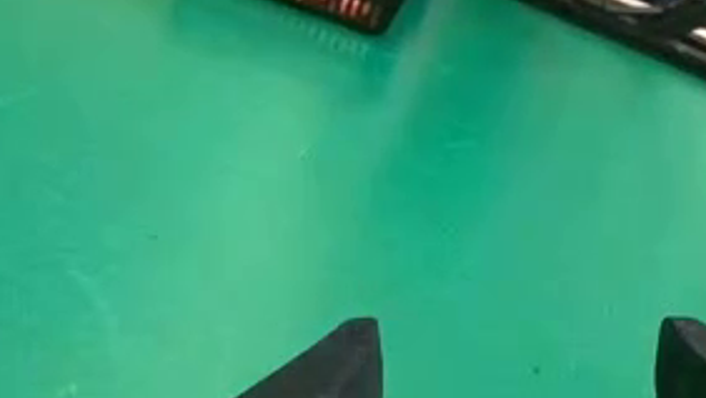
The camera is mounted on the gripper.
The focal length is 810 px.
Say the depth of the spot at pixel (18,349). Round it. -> From the lens, the spot at pixel (18,349) is about 10 inches away.
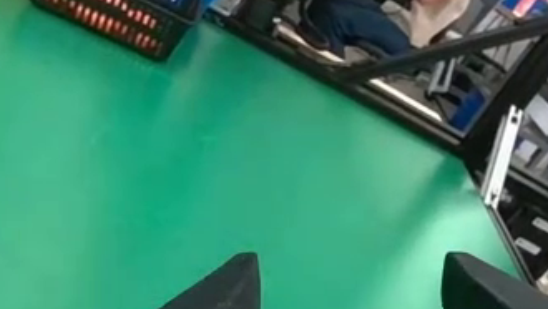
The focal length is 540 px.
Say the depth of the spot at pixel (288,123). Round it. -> From the lens, the spot at pixel (288,123) is about 23 inches away.
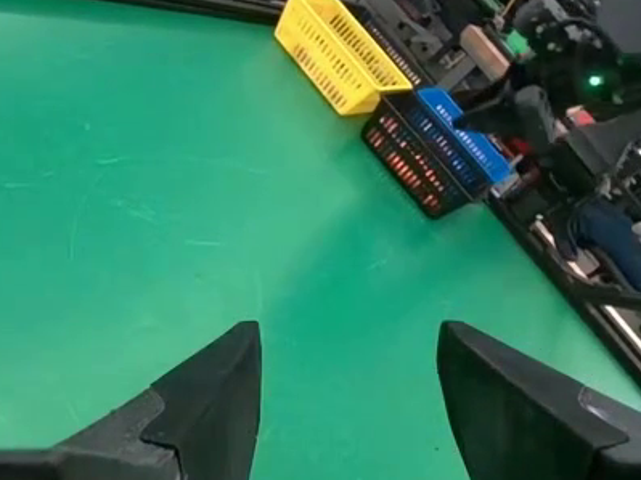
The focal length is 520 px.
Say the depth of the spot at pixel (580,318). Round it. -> From the lens, the spot at pixel (580,318) is about 30 inches away.
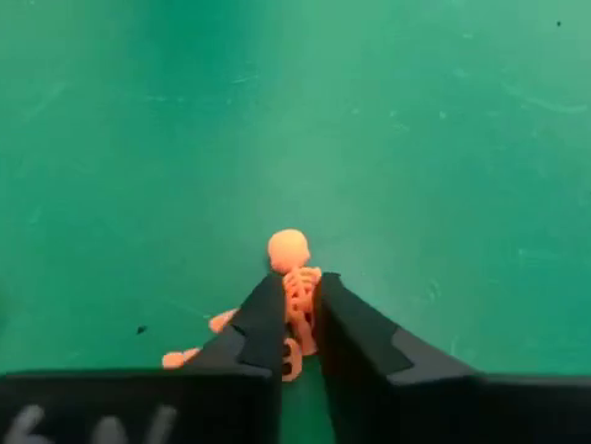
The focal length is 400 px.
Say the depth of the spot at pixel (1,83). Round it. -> From the lens, the spot at pixel (1,83) is about 5 inches away.
